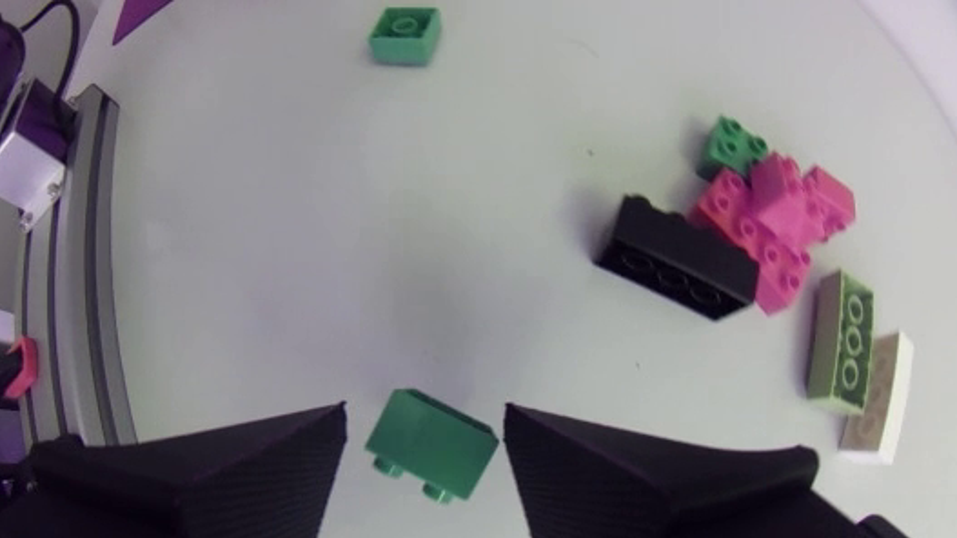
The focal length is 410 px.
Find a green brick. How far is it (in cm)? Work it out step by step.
Pixel: (433, 444)
Edges: (378, 421), (482, 473)
Size in the image = √((482 − 378)² + (473 − 421)²) = 116 px
Physical size ≈ 3.7 cm
Distance from the camera = focal length × physical size ÷ size in the image = 410 × 3.7 ÷ 116 = 13.1 cm
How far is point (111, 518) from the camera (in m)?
0.04
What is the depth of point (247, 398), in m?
0.17
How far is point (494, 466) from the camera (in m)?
0.15
